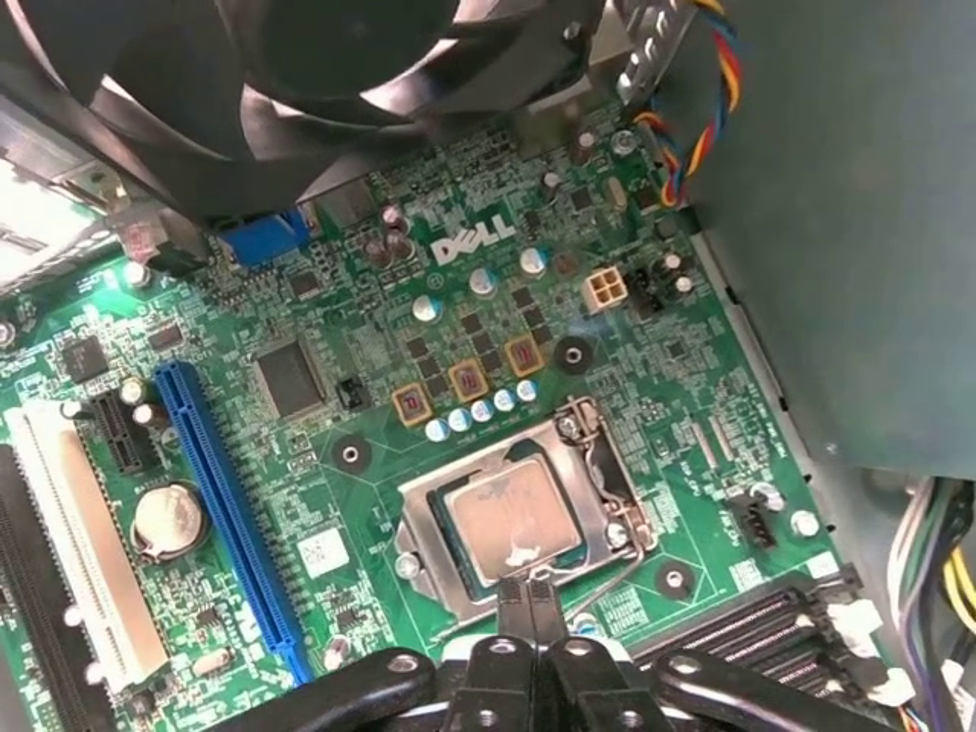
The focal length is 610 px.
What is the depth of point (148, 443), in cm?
18.3
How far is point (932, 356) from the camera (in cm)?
12.7
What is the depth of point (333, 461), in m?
0.186
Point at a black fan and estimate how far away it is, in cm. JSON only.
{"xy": [380, 61], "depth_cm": 10.4}
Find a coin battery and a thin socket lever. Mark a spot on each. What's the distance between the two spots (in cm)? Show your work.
Coin battery: pixel (166, 519), depth: about 17.8 cm
Thin socket lever: pixel (616, 578), depth: about 18.4 cm
Difference in the image plane: about 13.6 cm
Depth difference = 18.4 - 17.8 = 0.6 cm
Distance = sqrt(difference in the image plane^2 + depth difference^2) = sqrt(13.6^2 + 0.6^2) = 13.6 cm
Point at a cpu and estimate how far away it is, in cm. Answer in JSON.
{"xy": [516, 523], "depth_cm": 17.9}
